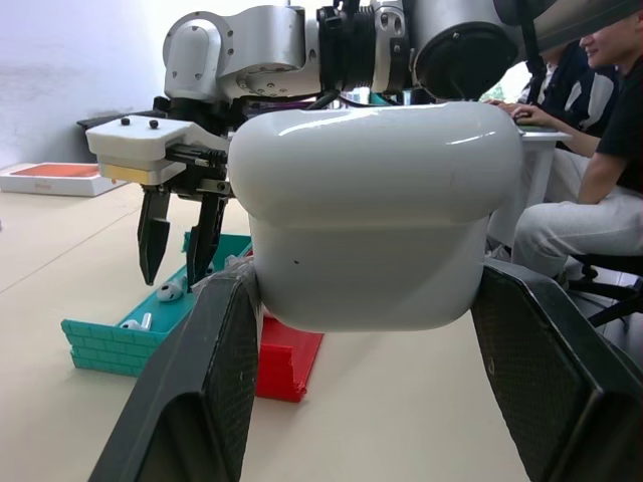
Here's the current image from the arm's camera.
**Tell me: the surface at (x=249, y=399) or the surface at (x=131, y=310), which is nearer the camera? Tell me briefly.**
The surface at (x=249, y=399) sits closer.

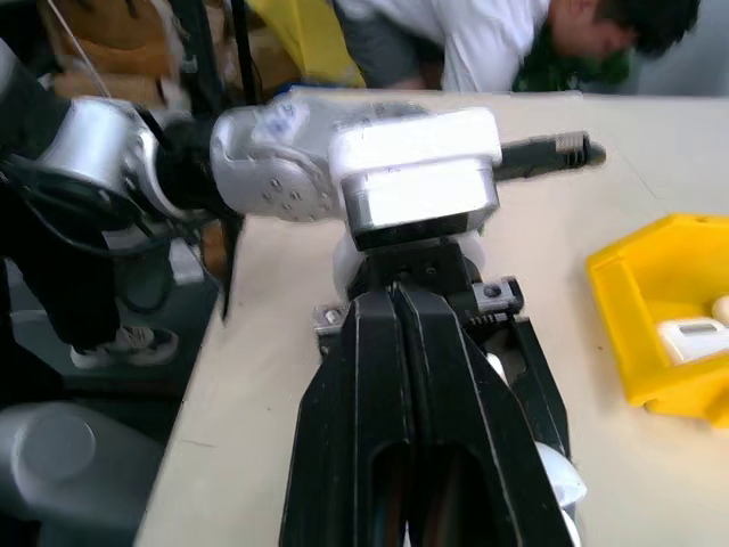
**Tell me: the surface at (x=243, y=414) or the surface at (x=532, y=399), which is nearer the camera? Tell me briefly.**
The surface at (x=532, y=399) sits closer.

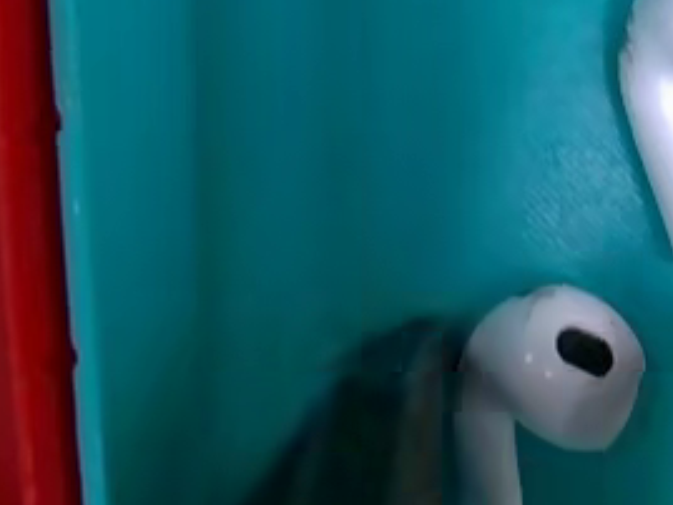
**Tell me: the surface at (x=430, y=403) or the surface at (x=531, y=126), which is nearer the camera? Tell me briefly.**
The surface at (x=430, y=403) sits closer.

